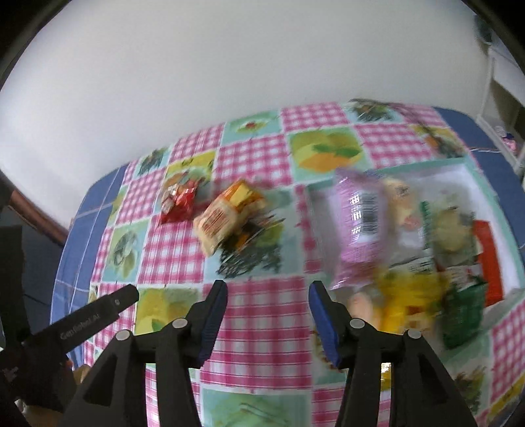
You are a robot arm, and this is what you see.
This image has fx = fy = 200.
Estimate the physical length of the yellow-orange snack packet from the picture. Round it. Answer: Around 4 inches long.
